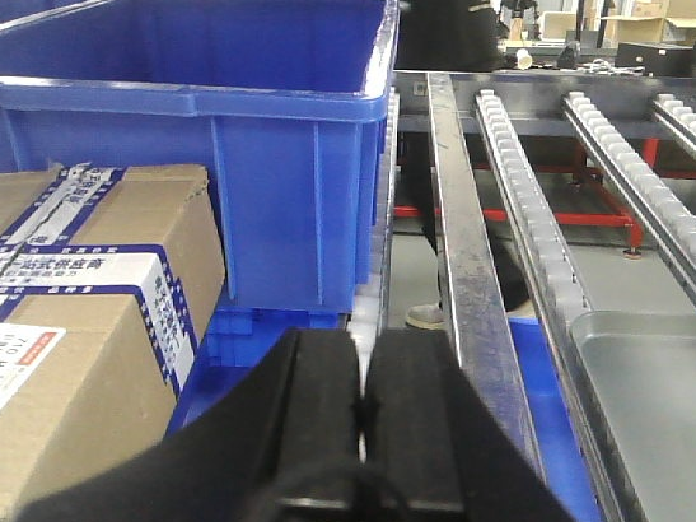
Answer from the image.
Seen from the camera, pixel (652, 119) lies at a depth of 102.0cm.
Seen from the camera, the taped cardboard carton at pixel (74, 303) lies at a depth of 28.8cm.
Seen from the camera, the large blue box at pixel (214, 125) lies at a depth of 39.2cm.
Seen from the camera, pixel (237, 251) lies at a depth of 43.1cm.
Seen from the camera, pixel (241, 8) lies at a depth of 80.8cm.
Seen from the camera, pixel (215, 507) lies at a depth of 6.4cm.
